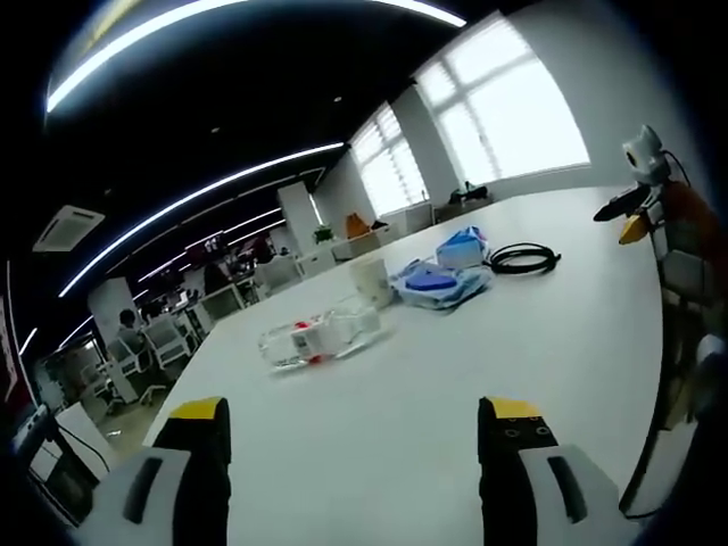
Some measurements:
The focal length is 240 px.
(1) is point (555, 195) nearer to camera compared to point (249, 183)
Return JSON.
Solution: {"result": true}
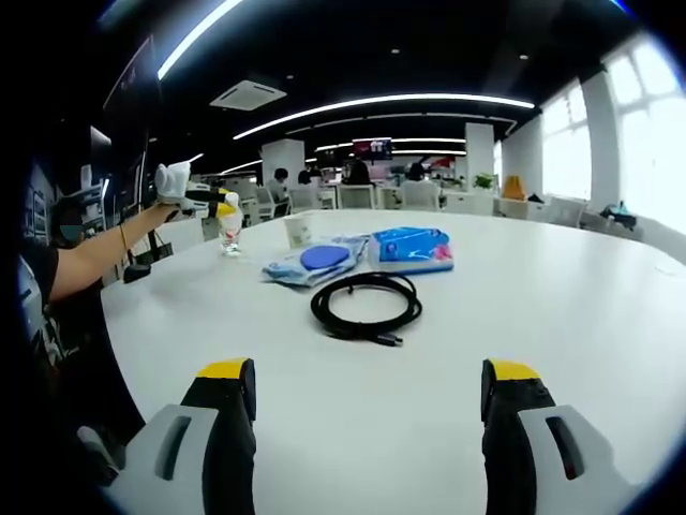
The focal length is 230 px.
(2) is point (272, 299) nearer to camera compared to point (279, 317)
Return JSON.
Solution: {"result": false}
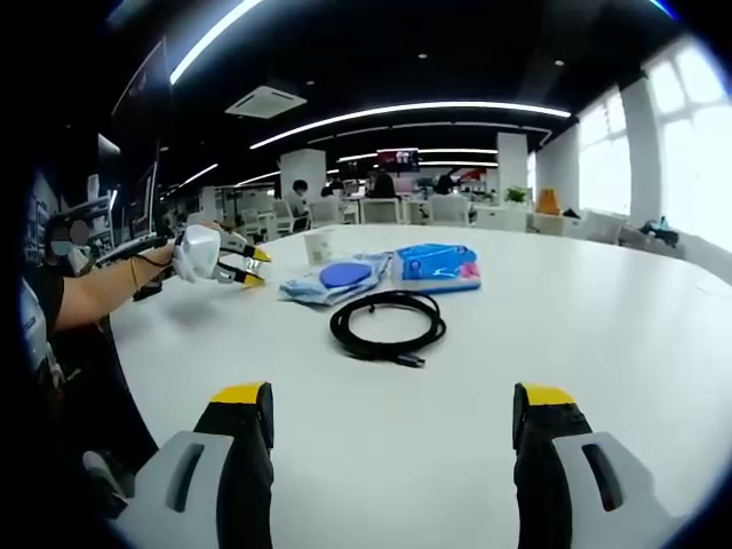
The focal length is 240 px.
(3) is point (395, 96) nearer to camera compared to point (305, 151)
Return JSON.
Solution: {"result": true}
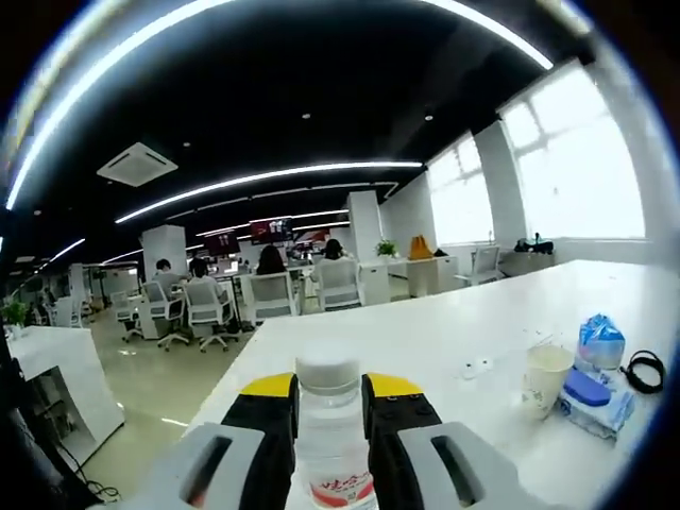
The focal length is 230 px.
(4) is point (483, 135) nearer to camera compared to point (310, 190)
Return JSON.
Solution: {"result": true}
